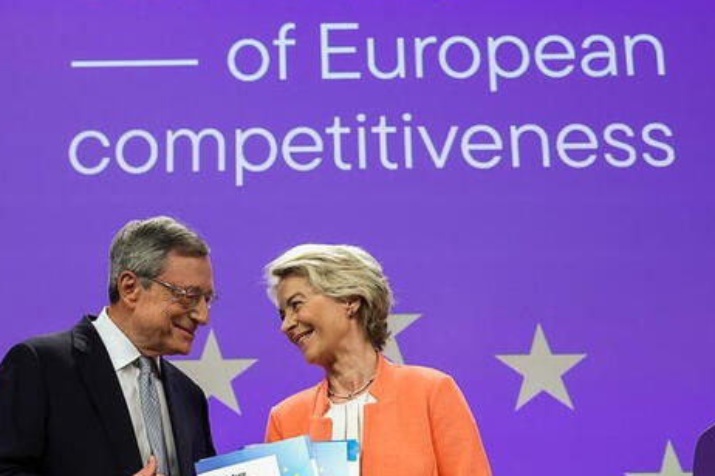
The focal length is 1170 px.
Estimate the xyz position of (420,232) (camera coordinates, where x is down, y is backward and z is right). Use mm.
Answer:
(-15, -3308, 176)

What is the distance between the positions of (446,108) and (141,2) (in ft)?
3.16

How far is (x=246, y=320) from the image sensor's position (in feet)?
10.4

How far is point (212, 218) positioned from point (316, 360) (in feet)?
3.44

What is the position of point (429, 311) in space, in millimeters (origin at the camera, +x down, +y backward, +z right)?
(203, -3233, 198)

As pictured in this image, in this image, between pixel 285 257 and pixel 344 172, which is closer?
pixel 285 257

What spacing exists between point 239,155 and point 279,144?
0.12 meters

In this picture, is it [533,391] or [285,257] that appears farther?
[533,391]

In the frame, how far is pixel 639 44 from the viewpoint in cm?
356

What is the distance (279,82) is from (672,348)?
1.35 metres

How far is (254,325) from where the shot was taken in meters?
3.17

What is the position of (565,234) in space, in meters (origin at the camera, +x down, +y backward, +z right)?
(-0.01, -3.34, 0.59)

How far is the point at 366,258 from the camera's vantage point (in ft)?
7.85

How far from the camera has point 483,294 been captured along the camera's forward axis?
3256 millimetres

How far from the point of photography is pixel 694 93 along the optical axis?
3.52 metres

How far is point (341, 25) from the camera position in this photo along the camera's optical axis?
352cm

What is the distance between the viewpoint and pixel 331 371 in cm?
235

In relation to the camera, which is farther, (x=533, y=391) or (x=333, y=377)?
(x=533, y=391)

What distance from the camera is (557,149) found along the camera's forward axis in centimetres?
342

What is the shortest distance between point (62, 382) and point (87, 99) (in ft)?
4.48

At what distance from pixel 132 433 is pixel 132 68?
149cm
